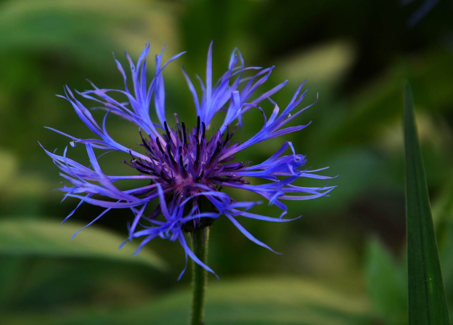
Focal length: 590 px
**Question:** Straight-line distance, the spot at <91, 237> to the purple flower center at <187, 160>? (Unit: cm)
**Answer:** about 3.5 centimetres

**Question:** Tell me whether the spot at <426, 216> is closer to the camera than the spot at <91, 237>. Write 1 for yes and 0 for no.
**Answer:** 1

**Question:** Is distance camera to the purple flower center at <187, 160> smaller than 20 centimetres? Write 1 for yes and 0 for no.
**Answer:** 1

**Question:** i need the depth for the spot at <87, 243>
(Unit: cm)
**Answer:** about 12.6 centimetres

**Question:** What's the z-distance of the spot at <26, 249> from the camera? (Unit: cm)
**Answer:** about 11.6 centimetres

